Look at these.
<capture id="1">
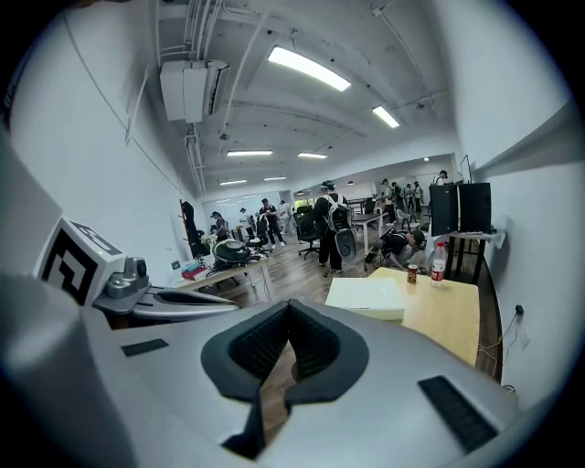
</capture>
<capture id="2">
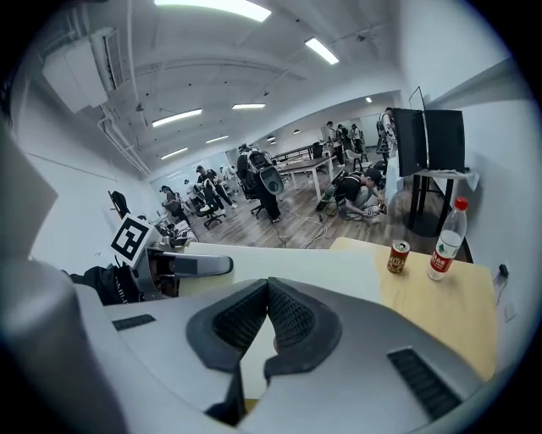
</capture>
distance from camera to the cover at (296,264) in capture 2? 0.18 m or so.
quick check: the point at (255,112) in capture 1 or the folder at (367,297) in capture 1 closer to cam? The folder at (367,297) in capture 1, it seems.
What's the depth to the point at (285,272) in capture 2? Close to 0.17 m.
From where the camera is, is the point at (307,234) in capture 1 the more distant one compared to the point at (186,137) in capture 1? yes
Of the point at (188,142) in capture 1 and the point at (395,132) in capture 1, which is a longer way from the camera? Farther: the point at (395,132) in capture 1
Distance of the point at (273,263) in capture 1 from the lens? I'd estimate 3.26 m.
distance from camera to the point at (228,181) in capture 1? 5.52 m or so.
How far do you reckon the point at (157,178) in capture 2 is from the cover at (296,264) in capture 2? I get 6.62 m.
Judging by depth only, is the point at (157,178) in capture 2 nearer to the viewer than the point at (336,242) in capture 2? no
